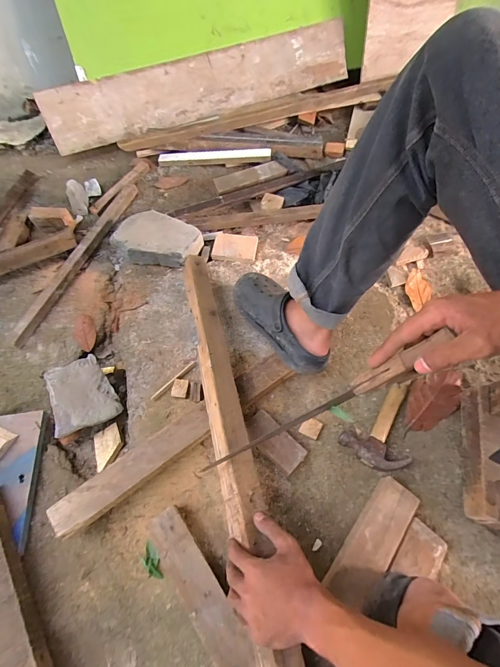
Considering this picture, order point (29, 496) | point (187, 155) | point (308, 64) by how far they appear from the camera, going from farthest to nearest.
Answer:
1. point (308, 64)
2. point (187, 155)
3. point (29, 496)

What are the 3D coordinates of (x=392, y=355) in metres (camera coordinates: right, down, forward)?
(0.149, 0.023, 0.339)

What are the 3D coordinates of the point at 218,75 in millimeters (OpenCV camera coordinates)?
(-104, -836, 1054)

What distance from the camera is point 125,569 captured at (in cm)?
53.8

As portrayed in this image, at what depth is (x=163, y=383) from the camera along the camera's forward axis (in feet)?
2.263

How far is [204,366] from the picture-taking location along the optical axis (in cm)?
61.7

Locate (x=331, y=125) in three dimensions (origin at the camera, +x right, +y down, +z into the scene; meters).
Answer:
(0.285, -0.728, 1.138)

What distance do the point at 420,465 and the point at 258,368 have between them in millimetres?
351

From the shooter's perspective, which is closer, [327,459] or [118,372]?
[327,459]

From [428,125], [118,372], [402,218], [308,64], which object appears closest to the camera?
[428,125]

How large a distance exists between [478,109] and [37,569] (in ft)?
2.896

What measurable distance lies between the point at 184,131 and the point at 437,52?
2.620 feet

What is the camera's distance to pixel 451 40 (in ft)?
1.090

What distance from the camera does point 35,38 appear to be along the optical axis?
3.332 feet

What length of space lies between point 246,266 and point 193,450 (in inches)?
18.09

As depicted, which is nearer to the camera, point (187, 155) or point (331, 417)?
point (331, 417)

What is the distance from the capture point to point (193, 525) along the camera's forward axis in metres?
0.566

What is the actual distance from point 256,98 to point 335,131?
29.4 centimetres

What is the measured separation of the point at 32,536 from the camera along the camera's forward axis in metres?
0.564

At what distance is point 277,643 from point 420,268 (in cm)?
81.4

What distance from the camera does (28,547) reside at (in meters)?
0.554

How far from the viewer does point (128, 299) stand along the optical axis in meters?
0.805

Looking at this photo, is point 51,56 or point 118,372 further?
point 51,56
